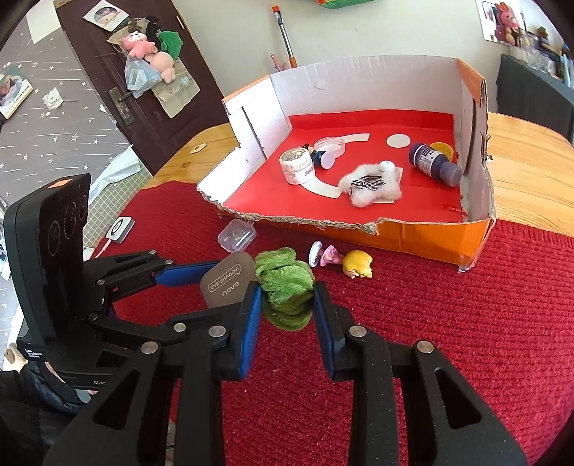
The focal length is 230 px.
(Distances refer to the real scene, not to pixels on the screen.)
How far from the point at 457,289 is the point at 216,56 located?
1776 millimetres

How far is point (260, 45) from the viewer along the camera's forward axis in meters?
1.018

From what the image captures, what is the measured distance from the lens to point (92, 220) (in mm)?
841

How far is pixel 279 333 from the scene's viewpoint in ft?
0.510

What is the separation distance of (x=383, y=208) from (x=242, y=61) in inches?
60.21

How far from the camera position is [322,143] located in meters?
0.284

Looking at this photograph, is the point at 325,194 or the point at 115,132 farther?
the point at 115,132

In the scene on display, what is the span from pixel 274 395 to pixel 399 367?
0.332ft

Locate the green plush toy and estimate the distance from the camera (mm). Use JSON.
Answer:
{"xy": [287, 286], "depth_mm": 107}

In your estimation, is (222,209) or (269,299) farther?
(222,209)

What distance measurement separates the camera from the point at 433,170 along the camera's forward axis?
0.174 m

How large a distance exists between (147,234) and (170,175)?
0.211 m

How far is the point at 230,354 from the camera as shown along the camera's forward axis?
0.070 m

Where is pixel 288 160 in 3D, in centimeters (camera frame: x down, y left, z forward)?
(-7.9, -0.1, 23.6)

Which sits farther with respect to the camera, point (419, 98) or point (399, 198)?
point (419, 98)

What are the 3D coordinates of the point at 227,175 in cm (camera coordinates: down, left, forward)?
(-7.2, 7.5, 27.4)

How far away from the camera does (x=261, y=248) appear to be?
0.216 metres

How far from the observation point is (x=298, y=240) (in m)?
0.205
